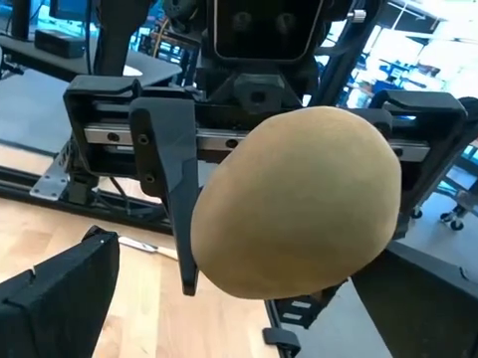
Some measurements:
You point straight at the brownish-green oval fruit at (x=294, y=220) after moving 1.1 cm right and 2.2 cm up.
